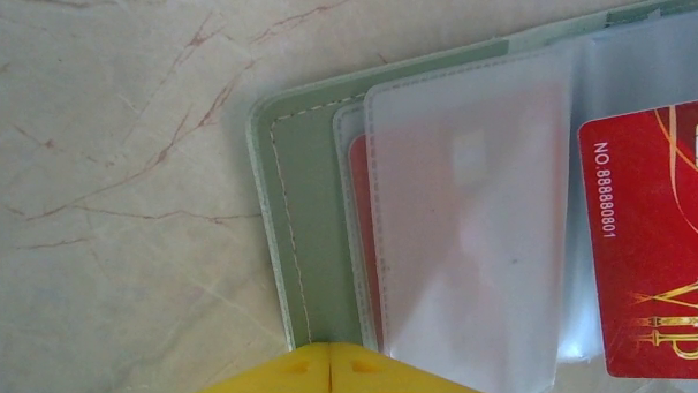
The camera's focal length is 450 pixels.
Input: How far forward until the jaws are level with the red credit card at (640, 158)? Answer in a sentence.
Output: The gripper's remaining advance to be level with the red credit card at (640, 158) is 2.5 cm.
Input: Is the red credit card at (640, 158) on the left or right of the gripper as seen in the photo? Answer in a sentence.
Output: The lateral correction needed for the red credit card at (640, 158) is to the right.
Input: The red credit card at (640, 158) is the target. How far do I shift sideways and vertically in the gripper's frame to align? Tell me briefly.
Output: Move 6.9 cm right and 3.6 cm up.
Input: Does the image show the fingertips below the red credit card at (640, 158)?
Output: Yes.
